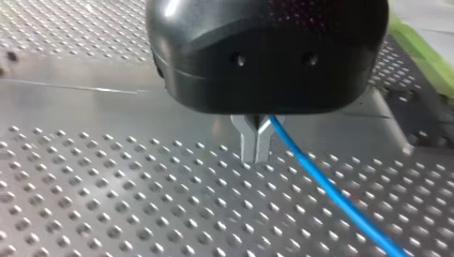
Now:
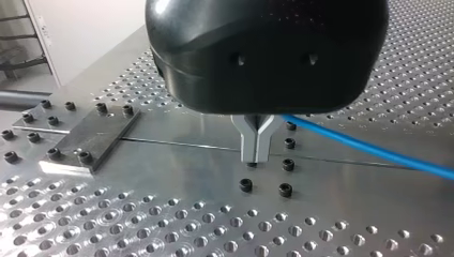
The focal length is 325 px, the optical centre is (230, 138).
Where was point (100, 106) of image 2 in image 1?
out of view
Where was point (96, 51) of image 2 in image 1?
out of view
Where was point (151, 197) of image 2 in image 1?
out of view
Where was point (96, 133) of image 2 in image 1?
out of view
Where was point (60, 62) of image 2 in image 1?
out of view
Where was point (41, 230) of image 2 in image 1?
out of view
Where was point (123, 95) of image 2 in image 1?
out of view
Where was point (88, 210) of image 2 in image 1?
out of view
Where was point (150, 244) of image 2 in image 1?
out of view
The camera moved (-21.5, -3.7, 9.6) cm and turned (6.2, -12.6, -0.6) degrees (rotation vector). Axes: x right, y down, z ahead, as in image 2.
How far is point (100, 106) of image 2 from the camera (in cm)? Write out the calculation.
Match in image 1: out of view, so can't triangulate
Depth by eye ~ 34.8 cm
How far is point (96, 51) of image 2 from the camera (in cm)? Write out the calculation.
Match in image 1: out of view, so can't triangulate
Depth by eye ~ 161.8 cm
